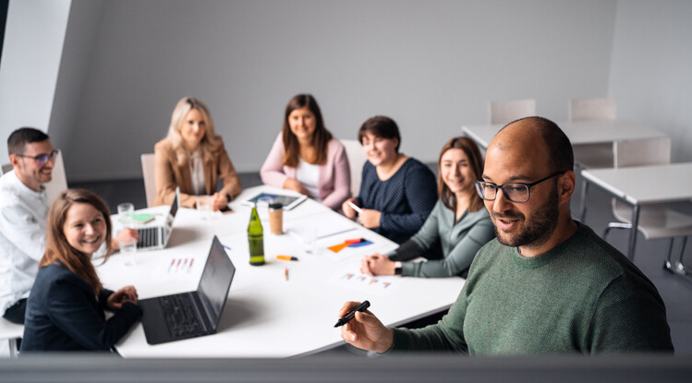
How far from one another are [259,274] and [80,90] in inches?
181

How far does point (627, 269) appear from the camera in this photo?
4.13 feet

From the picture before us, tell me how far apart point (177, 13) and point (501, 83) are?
3966 millimetres

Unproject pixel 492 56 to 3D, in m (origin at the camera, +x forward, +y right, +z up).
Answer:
(7.32, 1.83, 1.68)

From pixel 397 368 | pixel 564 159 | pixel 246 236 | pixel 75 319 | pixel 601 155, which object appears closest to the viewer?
pixel 397 368

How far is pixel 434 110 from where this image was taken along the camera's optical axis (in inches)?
291

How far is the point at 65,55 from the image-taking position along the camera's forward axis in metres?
4.74

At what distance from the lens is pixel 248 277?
8.94 feet

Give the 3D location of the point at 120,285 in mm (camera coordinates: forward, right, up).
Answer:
(2679, -1022, -427)

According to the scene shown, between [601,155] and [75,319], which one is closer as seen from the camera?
[75,319]

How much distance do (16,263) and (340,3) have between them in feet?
16.1

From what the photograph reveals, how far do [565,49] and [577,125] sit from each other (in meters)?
1.91

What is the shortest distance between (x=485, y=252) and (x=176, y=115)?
2.85 m

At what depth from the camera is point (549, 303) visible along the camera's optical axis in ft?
4.31

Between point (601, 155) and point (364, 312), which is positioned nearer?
point (364, 312)

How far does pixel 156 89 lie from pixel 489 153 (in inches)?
233

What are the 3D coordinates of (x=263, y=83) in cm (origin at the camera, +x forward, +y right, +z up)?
(686, -95, 126)

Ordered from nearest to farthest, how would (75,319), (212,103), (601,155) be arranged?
(75,319) → (601,155) → (212,103)

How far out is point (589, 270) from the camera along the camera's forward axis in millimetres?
1281

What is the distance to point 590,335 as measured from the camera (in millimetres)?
1254

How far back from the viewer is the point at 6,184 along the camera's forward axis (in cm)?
291

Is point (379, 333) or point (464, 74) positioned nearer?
point (379, 333)

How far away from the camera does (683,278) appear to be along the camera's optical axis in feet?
13.9
